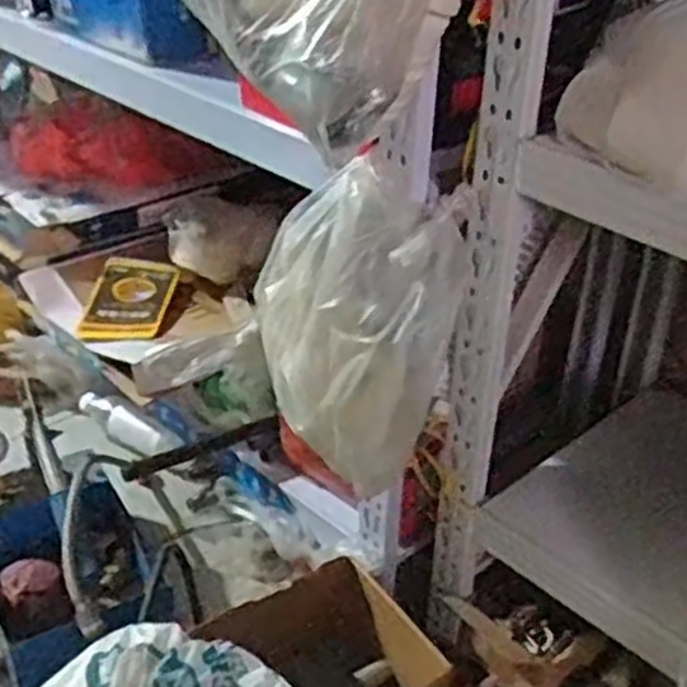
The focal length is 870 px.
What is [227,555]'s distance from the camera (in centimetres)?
130.4

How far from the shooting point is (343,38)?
60.4 centimetres

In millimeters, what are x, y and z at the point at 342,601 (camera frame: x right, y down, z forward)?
(0, 322, 1092)

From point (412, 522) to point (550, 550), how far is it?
0.181 m

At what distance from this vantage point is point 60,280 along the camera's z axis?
1450mm

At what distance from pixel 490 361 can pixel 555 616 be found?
33.5 cm

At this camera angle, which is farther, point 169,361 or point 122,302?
point 122,302

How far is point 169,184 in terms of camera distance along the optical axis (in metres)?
1.611

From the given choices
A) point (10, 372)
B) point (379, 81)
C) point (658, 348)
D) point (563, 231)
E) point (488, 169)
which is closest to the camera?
point (379, 81)

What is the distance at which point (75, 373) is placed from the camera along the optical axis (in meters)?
1.595

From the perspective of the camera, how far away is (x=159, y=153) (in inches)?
65.30

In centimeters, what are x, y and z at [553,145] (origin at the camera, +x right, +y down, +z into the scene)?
(18.0, -17.0, 74.0)

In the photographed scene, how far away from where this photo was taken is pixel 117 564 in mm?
1225

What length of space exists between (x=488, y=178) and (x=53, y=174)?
3.265ft

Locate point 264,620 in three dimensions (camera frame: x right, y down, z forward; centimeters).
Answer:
(-9.6, 34.7, 110.5)

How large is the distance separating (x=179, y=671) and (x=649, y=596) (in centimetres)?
47.2

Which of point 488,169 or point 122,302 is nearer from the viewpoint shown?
point 488,169

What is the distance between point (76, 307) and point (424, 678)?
30.46 inches

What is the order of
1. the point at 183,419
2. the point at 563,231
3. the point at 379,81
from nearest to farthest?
the point at 379,81 < the point at 563,231 < the point at 183,419

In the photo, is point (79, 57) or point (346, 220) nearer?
point (346, 220)

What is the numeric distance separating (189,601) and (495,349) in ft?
1.754

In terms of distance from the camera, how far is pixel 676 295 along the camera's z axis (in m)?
1.149

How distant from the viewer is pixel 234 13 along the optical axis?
65.2cm
